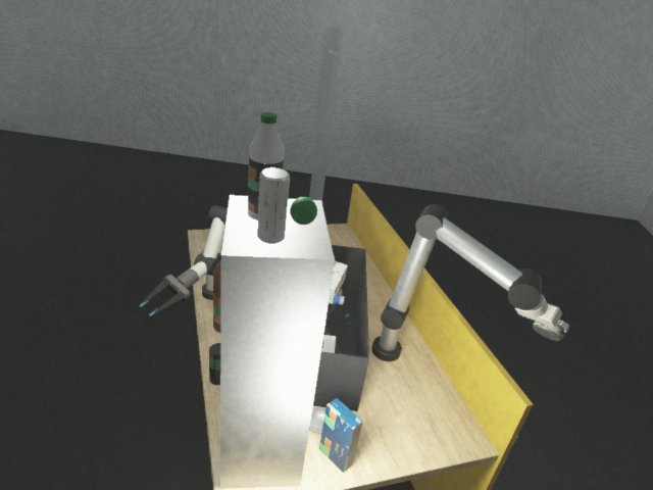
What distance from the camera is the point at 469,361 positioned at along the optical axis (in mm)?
1509

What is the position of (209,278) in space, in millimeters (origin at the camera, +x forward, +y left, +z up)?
(1800, 439, -125)

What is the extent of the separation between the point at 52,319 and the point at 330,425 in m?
1.902

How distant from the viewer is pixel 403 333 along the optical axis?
180.2cm

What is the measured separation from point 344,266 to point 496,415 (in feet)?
2.194

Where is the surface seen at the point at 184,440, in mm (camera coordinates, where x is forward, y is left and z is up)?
(1987, 591, -811)

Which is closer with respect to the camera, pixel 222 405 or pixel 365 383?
pixel 222 405

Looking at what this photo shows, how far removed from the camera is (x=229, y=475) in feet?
3.876

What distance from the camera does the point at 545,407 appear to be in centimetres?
237.4

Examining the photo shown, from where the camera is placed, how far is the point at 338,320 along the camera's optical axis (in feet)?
5.966

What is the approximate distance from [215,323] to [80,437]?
839mm

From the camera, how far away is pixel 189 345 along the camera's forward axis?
2.452m

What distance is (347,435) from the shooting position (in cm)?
121.5

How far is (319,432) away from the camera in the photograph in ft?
4.436

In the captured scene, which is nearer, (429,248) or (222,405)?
(222,405)

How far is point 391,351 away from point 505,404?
1.387 ft

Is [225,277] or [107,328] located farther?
[107,328]
